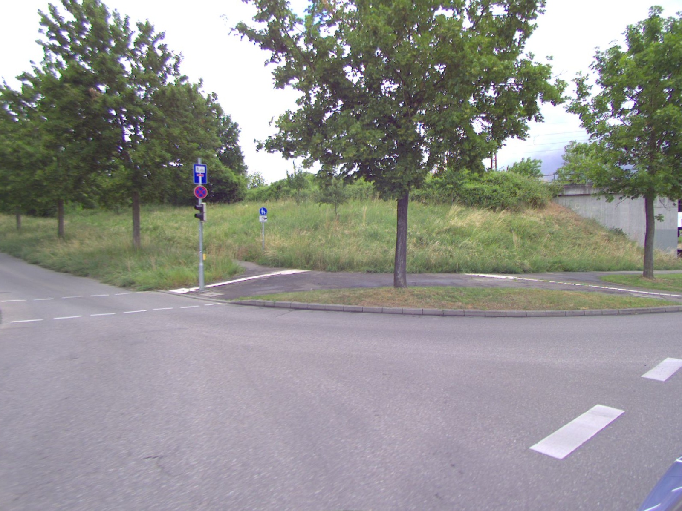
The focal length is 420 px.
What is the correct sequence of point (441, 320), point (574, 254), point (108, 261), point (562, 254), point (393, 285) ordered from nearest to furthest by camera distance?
point (441, 320), point (393, 285), point (108, 261), point (562, 254), point (574, 254)

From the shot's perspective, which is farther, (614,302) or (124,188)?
(124,188)

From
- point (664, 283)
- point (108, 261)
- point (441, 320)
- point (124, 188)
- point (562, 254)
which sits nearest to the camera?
point (441, 320)

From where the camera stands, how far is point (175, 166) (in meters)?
21.4

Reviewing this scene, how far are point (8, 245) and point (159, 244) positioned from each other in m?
12.2

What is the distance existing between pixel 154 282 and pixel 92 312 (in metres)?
4.99

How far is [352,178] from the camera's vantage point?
10899 mm

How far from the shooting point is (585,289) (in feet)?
42.6

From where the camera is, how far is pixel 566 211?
3152 cm

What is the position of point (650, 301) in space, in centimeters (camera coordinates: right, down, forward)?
(834, 119, 1123)

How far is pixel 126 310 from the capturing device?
10.7 m

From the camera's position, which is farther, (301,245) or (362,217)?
(362,217)

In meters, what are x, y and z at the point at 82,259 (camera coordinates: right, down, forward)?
(-12.09, 0.20, 20.10)

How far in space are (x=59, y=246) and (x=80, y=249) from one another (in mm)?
2523

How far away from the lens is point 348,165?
416 inches

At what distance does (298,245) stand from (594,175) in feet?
43.7

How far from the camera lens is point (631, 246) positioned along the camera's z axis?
24.8m

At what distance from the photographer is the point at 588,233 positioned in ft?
91.0

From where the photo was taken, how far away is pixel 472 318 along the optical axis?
382 inches

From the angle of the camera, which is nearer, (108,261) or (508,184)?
(108,261)

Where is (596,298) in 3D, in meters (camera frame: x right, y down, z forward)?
(7.00, 1.13, 11.46)

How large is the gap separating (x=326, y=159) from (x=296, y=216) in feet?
62.9

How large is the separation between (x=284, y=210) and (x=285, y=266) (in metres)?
14.8
